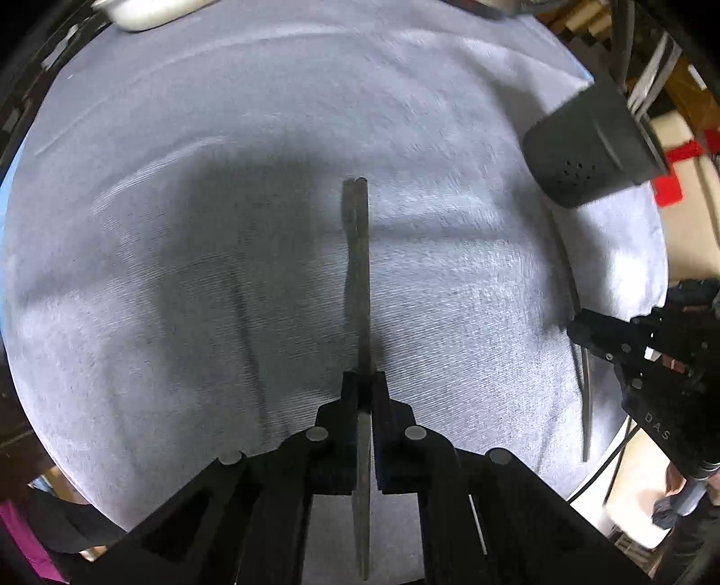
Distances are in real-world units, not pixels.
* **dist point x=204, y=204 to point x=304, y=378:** 4.1 inches
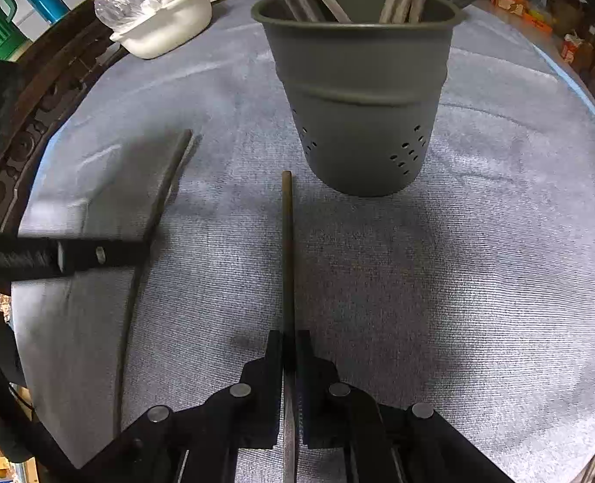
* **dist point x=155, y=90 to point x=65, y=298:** 10.1 inches
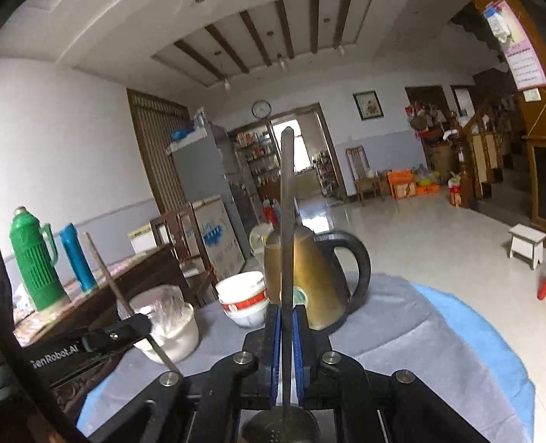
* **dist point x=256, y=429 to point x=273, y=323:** 7.2 inches
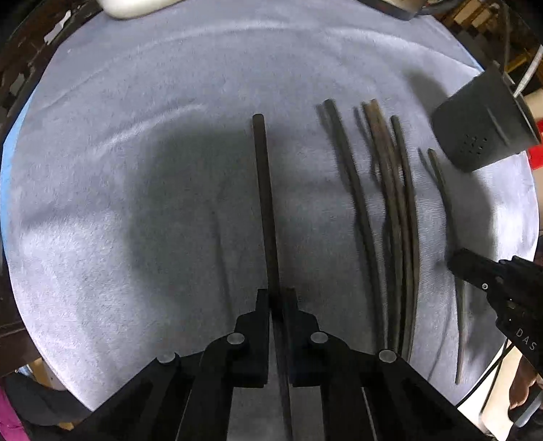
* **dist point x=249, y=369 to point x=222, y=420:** 0.8 inches
